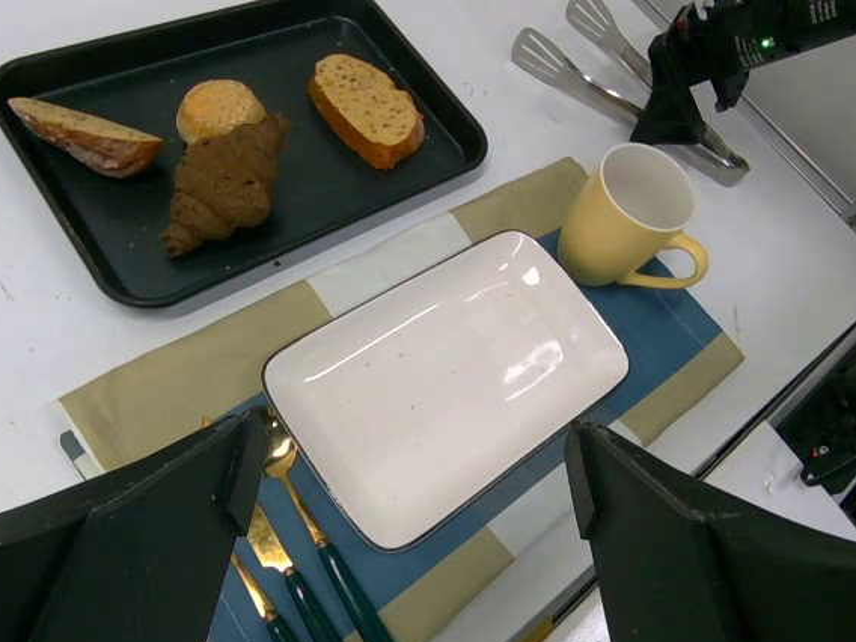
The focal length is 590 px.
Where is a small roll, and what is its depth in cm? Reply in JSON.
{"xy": [216, 106], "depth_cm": 44.7}
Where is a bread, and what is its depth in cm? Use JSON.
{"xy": [369, 113], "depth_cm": 50.4}
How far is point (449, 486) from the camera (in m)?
0.395
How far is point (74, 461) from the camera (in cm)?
35.9
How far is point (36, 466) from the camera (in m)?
0.355
